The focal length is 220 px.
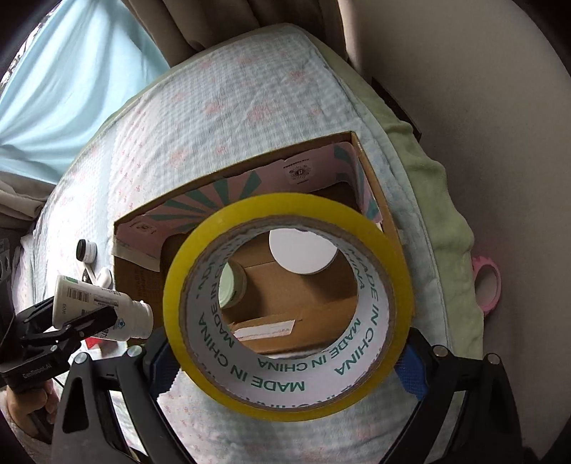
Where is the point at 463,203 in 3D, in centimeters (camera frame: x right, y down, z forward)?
(38.6, -8.7, 35.5)

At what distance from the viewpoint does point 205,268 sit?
8.1 centimetres

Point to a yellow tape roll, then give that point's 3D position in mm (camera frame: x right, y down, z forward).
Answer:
(285, 407), at (0, 71, 76)

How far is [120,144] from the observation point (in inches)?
16.11

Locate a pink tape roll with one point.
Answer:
(487, 285)

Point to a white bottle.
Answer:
(128, 313)

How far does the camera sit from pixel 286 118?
0.300 meters

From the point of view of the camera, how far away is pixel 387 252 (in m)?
0.070

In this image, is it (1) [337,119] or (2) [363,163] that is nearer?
(2) [363,163]

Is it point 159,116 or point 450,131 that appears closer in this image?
point 450,131

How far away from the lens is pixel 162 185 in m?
0.336

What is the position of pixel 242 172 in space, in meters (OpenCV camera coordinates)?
(-0.041, -0.068, 0.196)

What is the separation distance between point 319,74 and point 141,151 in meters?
0.397

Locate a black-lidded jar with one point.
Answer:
(85, 251)

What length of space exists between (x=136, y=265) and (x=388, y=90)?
2.294ft

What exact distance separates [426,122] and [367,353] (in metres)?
0.523

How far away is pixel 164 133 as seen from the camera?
0.364 metres

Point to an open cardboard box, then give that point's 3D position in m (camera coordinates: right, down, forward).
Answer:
(385, 213), at (0.076, -0.023, 0.154)

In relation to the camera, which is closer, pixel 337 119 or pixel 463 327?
pixel 463 327

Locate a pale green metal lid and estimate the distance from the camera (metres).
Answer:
[232,281], 0.235 metres

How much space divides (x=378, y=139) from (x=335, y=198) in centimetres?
11.1

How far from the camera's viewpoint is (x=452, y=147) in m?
0.322

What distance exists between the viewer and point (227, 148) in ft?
1.034
